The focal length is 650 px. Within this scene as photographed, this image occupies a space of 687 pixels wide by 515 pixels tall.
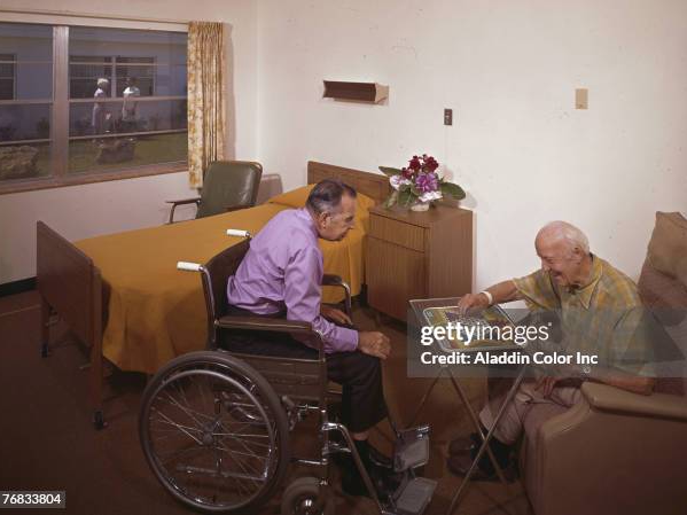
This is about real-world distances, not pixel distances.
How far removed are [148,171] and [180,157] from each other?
63 centimetres

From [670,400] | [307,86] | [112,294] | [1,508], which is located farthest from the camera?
[307,86]

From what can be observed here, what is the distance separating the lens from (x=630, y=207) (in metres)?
3.31

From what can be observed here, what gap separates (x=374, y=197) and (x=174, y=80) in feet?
7.36

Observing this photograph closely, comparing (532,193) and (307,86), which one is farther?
(307,86)

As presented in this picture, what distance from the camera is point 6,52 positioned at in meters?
4.68

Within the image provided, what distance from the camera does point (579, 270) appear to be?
2282mm

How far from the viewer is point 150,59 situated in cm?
555

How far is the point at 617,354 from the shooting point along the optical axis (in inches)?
84.2

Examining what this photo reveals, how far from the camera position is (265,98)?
5.75 m

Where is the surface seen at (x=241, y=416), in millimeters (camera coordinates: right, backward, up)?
(-416, -2641, -650)

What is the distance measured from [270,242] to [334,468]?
3.36 feet

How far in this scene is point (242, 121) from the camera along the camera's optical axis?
581 cm

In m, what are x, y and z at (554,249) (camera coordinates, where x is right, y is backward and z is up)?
(0.74, -2.27, 0.03)

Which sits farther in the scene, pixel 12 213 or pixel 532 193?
pixel 12 213

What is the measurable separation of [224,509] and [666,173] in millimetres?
2536

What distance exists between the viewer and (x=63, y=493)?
253 centimetres

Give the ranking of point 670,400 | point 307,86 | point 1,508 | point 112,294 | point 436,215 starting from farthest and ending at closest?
point 307,86 → point 436,215 → point 112,294 → point 1,508 → point 670,400

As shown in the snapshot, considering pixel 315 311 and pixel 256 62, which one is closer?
pixel 315 311

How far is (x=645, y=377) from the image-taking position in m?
2.05

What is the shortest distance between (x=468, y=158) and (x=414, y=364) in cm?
132

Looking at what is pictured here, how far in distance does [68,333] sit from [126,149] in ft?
7.11

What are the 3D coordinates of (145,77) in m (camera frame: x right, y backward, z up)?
(-1.70, -5.53, 1.54)
